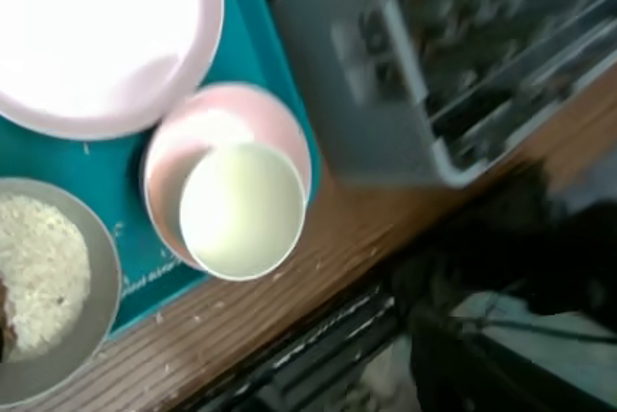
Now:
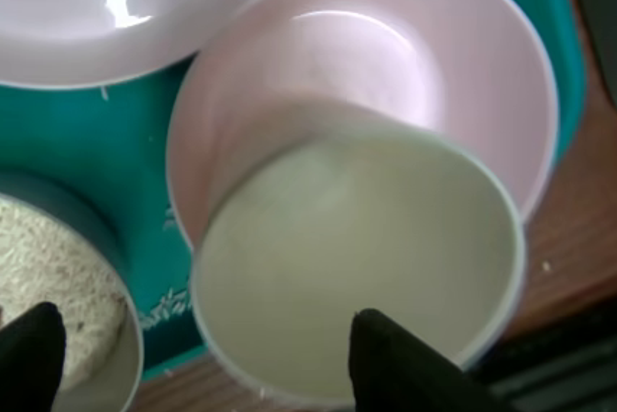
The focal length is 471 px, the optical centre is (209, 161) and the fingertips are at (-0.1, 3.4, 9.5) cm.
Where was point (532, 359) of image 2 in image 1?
[317, 325]
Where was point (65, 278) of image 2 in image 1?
[53, 266]
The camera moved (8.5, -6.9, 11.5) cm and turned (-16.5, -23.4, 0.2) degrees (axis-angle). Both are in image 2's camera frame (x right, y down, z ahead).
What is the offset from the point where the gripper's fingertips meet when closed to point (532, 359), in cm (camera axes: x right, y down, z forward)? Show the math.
Same point in image 1: (317, 325)
Lens distortion: small
With the camera's turn undone = (317, 325) rotated by (16.5, 23.4, -0.2) degrees = (541, 198)
Disparity in y = 198 - 359 = -161 px
Pixels from centre = 198 - 161 = 37 px
Depth = (focal length * move down - pixels from centre * move ahead) / disparity = (471 * (-6.9) - 37 * 11.5) / (-161) = (-3249.9 - 425.5) / (-161) = -3675.4 / (-161) = 22.8 cm
Right of the camera ≈ 15.9 cm
Down from the camera ≈ 9.7 cm
Offset = (right, down, depth) - fingertips = (15.9, 9.7, 22.8) - (-0.1, 3.4, 9.5) = (16.0, 6.3, 13.3) cm
If I closed now, would that point be between the fingertips? no
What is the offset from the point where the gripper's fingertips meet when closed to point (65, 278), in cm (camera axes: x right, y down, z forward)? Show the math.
Same point in image 1: (53, 266)
Lens distortion: small
With the camera's turn undone = (53, 266) rotated by (16.5, 23.4, -0.2) degrees = (253, 125)
Disparity in x = 253 - 65 = 188 px
Pixels from centre = 253 - 209 = 44 px
Depth = (focal length * move right - pixels from centre * move ahead) / disparity = (471 * 8.5 - 44 * 11.5) / 188 = (4003.5 - 506) / 188 = 3497.5 / 188 = 18.6 cm
Right of the camera = (x - centre x) * depth / focal length = (65 - 209) * 18.6 / 471 = -5.7 cm
Down from the camera = (y - centre y) * depth / focal length = (278 - 161) * 18.6 / 471 = 4.6 cm
Offset = (right, down, depth) - fingertips = (-5.7, 4.6, 18.6) - (-0.1, 3.4, 9.5) = (-5.6, 1.2, 9.1) cm
If I closed now, would that point be between the fingertips? no
